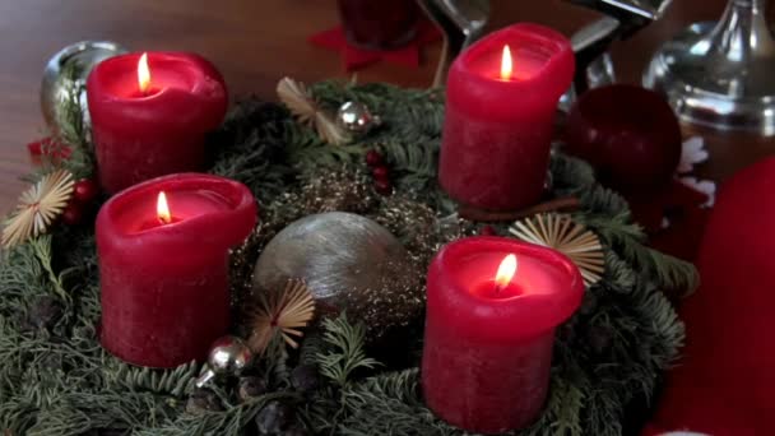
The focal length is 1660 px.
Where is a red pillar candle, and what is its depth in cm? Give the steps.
Location: (170, 265)
Opposite edges: (139, 362), (198, 174)
Size in pixels = sqrt((198 - 139)**2 + (362 - 174)**2) = 197 px
Physical size ~ 9.1 cm
Distance = focal length * physical size / size in pixels = 1660 * 9.1 / 197 = 76.7 cm
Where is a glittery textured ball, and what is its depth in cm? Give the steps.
Location: (346, 269)
Opposite edges: (269, 242), (422, 297)
Size in pixels = sqrt((422 - 269)**2 + (297 - 242)**2) = 163 px
Physical size ~ 8.0 cm
Distance = focal length * physical size / size in pixels = 1660 * 8.0 / 163 = 81.5 cm
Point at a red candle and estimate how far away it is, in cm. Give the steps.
Location: (493, 330)
Opposite edges: (468, 430), (516, 241)
Size in pixels = sqrt((516 - 468)**2 + (430 - 241)**2) = 195 px
Physical size ~ 8.7 cm
Distance = focal length * physical size / size in pixels = 1660 * 8.7 / 195 = 74.1 cm
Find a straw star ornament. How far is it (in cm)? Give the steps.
Location: (565, 241)
Opposite edges: (518, 221), (604, 264)
Size in pixels = sqrt((604 - 518)**2 + (264 - 221)**2) = 96 px
Physical size ~ 5.0 cm
Distance = focal length * physical size / size in pixels = 1660 * 5.0 / 96 = 86.5 cm
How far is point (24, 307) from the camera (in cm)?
81.6
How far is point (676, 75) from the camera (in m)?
1.184
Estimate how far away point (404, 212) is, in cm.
89.9
